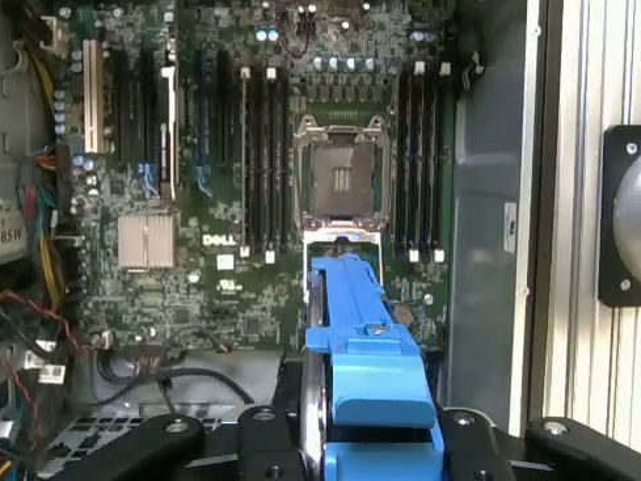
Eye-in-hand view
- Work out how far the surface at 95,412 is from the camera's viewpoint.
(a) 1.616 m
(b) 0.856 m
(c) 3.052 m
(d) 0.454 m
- d
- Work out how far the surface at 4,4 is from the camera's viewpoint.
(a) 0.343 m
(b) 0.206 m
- a
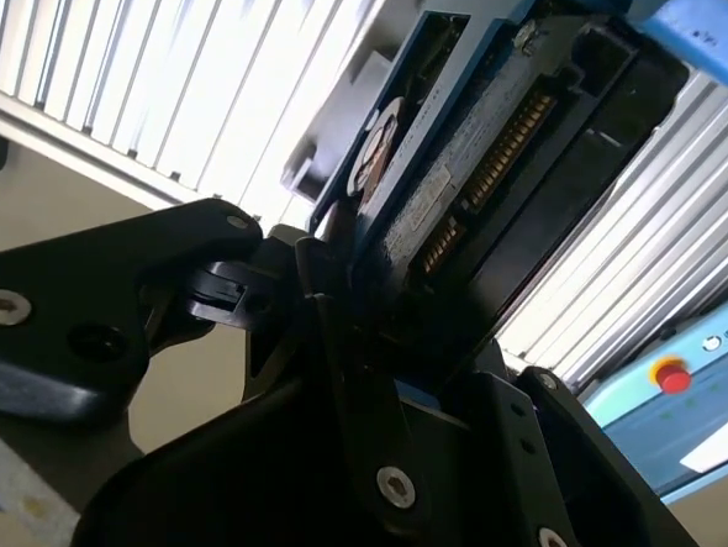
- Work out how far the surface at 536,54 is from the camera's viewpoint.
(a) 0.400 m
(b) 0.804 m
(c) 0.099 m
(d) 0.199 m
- c
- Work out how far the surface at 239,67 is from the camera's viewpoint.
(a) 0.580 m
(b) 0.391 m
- b
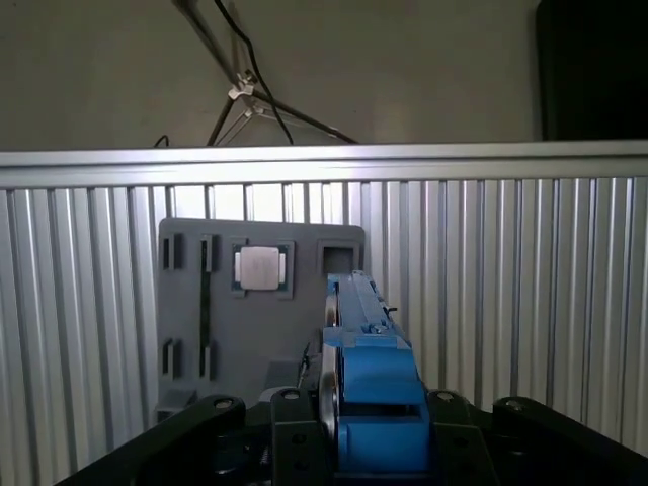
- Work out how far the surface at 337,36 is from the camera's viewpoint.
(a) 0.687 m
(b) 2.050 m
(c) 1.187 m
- c
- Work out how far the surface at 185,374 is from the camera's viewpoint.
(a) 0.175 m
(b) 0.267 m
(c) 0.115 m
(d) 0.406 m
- d
